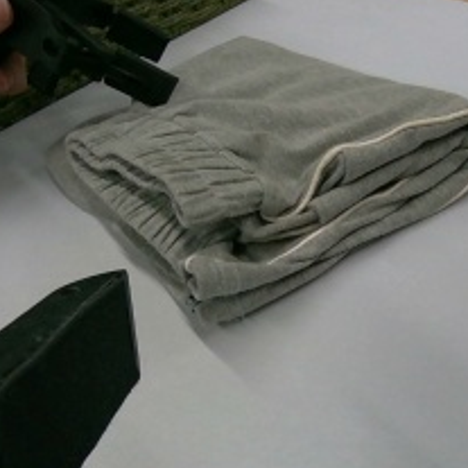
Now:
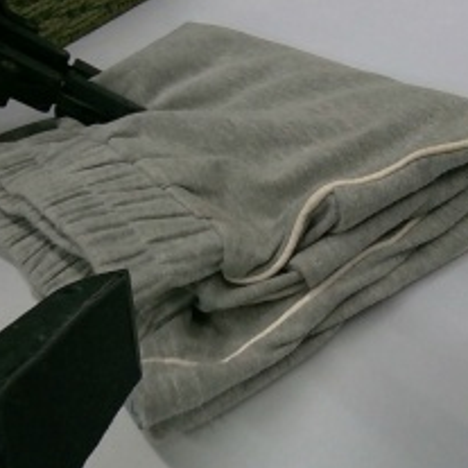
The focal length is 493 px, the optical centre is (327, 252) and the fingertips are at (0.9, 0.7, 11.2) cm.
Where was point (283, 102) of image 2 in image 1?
[309, 98]
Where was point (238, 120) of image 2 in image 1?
[274, 108]
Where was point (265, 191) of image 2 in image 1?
[293, 157]
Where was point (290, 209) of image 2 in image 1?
[310, 168]
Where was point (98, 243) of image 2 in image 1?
[176, 180]
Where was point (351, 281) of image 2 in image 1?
[353, 220]
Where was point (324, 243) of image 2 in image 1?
[334, 190]
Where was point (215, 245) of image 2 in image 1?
[258, 190]
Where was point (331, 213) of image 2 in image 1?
[340, 168]
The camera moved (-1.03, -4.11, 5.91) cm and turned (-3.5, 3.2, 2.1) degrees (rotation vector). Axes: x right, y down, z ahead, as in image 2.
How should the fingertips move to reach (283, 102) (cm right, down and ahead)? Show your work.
Same point in image 1: (309, 98)
Lens distortion: small
Without the rotation = (309, 98) rotated by (3.5, -3.2, -2.1) degrees = (274, 65)
Parallax in y = 65 − 102 = -37 px
Pixels from centre = 65 − 252 = -187 px
Depth = (focal length × move down − pixels from centre × move ahead) ÷ parallax = (493 × (-4.11) − (-187) × 5.91) ÷ (-37) = (-2026.23 − (-1105.17)) ÷ (-37) = -921.06 ÷ (-37) = 24.9 cm
Right of the camera = (x − centre x) × depth ÷ focal length = (283 − 327) × 24.9 ÷ 493 = -2.2 cm
Down from the camera = (y − centre y) × depth ÷ focal length = (102 − 252) × 24.9 ÷ 493 = -7.6 cm
From the fingertips = (right, down, depth) − fingertips = (-2.2, -7.6, 24.9) − (0.9, 0.7, 11.2) = (-3.1, -8.3, 13.7) cm
Between the fingers? no
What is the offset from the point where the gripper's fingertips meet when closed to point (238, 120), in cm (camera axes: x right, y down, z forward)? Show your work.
Same point in image 1: (274, 108)
Lens distortion: small
Without the rotation = (274, 108) rotated by (3.5, -3.2, -2.1) degrees = (239, 76)
Parallax in y = 76 − 120 = -44 px
Pixels from centre = 76 − 252 = -176 px
Depth = (focal length × move down − pixels from centre × move ahead) ÷ parallax = (493 × (-4.11) − (-176) × 5.91) ÷ (-44) = (-2026.23 − (-1040.16)) ÷ (-44) = -986.07 ÷ (-44) = 22.4 cm
Right of the camera = (x − centre x) × depth ÷ focal length = (238 − 327) × 22.4 ÷ 493 = -4.0 cm
Down from the camera = (y − centre y) × depth ÷ focal length = (120 − 252) × 22.4 ÷ 493 = -6.0 cm
From the fingertips = (right, down, depth) − fingertips = (-4.0, -6.0, 22.4) − (0.9, 0.7, 11.2) = (-4.9, -6.7, 11.2) cm
Between the fingers? no
